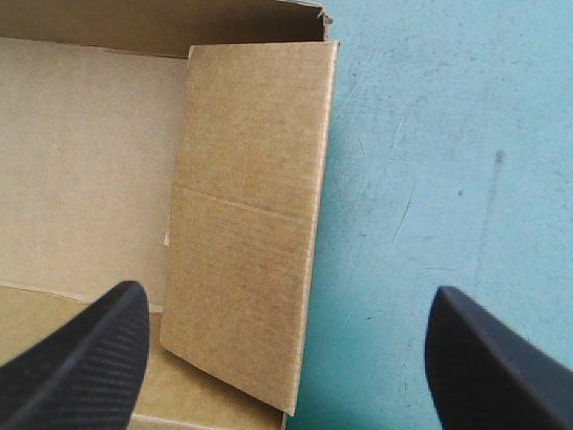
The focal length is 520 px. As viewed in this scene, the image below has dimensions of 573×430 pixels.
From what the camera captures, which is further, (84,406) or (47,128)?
(47,128)

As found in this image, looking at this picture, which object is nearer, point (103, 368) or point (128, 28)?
point (103, 368)

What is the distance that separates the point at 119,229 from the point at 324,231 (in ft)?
0.474

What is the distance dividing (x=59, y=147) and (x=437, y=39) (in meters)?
0.291

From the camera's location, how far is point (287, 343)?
241 millimetres

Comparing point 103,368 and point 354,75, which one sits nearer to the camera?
point 103,368

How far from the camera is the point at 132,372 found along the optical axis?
0.374ft

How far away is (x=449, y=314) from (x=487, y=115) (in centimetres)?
30.0

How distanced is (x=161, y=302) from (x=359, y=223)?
14.6 cm

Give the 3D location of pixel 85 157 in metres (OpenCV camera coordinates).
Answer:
(-0.146, -0.042, 0.376)

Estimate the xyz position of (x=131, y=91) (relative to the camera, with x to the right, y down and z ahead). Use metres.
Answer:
(-0.115, -0.092, 0.382)

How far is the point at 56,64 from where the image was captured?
38.8 centimetres

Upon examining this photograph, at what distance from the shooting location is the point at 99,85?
0.384 m

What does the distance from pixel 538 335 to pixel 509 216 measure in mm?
79

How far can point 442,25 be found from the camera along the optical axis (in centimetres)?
38.5

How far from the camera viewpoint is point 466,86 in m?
0.375

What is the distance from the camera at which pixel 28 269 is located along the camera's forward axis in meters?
0.365

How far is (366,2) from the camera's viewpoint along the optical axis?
392 mm

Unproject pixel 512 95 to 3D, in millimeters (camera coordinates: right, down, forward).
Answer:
(162, -86, 372)

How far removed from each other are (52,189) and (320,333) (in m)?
0.215

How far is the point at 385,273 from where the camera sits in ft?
1.174
